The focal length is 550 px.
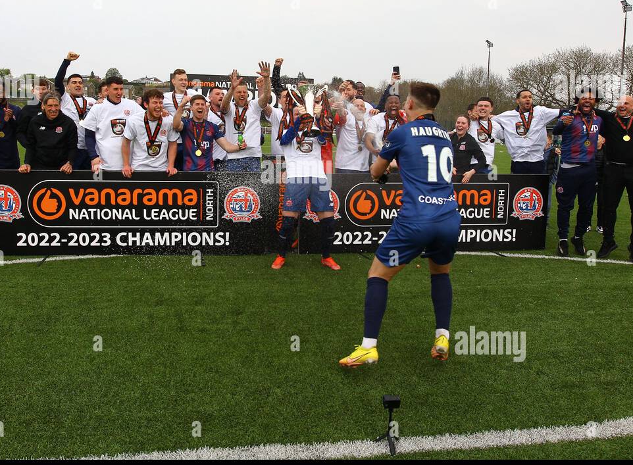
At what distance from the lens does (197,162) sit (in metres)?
7.90

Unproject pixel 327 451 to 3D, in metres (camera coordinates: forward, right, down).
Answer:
(3.19, 0.06, 1.25)

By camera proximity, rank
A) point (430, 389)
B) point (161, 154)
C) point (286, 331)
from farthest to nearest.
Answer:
point (161, 154), point (286, 331), point (430, 389)

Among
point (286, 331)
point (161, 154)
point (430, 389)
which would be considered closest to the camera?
point (430, 389)

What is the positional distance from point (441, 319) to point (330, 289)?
76.0 inches

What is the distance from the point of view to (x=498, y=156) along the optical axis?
32042 millimetres

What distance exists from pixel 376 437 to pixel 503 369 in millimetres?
1516

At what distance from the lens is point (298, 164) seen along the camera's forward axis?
7146 millimetres

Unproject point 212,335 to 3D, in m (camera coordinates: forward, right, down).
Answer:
(4.84, -0.92, 0.91)

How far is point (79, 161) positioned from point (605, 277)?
753 centimetres

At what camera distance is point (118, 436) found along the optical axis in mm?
3253

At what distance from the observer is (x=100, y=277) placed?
6.51m

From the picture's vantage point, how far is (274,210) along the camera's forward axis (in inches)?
312

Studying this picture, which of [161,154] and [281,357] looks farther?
[161,154]

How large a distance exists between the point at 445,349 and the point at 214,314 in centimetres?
224

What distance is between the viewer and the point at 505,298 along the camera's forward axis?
6133 millimetres

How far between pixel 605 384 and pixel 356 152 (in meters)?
5.50

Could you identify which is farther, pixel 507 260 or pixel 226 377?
pixel 507 260

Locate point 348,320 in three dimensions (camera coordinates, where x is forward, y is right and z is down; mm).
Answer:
(5333, 305, 846)

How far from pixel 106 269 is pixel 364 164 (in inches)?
173

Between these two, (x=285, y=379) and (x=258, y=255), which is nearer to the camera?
(x=285, y=379)

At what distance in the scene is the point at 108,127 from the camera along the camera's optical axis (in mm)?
7981

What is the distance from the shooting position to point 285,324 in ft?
16.9
